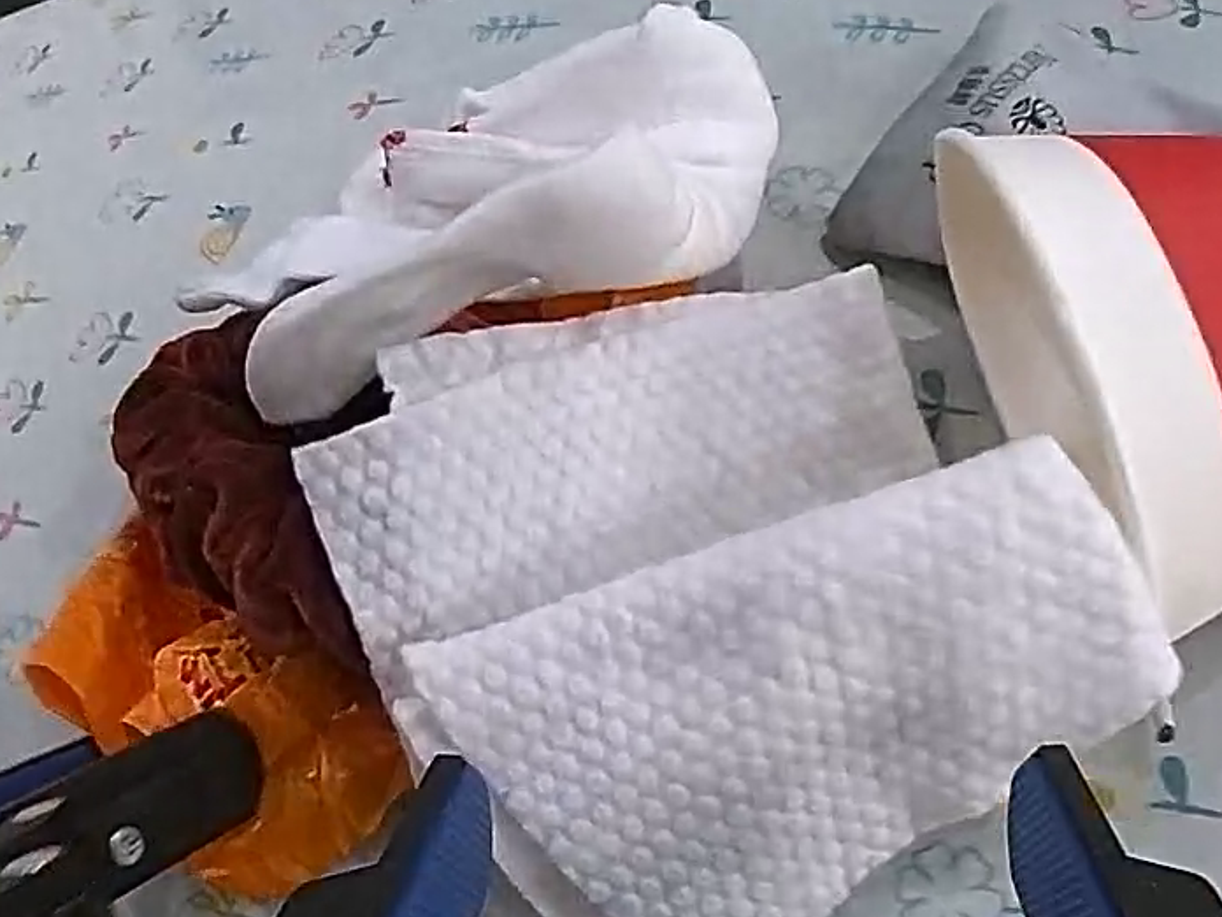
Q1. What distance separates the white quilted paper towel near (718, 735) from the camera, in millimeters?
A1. Close to 137 mm.

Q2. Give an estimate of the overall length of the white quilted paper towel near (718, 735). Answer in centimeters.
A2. My estimate is 8.8 cm.

